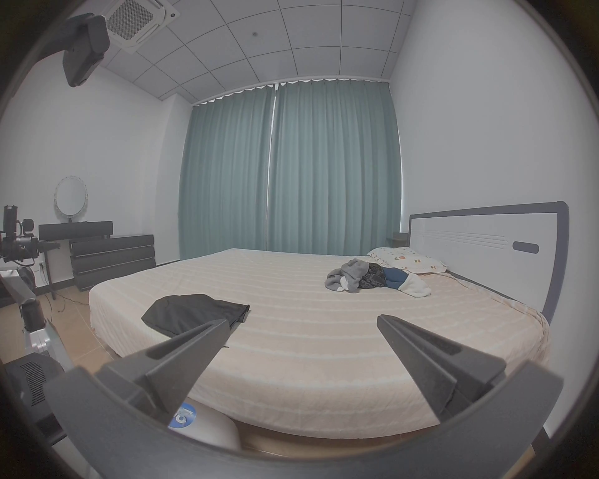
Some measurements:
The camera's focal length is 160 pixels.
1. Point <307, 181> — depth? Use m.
1.94
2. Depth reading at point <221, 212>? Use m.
2.17
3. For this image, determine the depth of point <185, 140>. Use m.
2.19
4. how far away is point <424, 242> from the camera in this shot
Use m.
1.23
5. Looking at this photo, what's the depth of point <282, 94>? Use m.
1.87
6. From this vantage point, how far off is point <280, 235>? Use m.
2.06
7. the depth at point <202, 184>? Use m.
2.20
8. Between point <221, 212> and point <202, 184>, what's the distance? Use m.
0.60
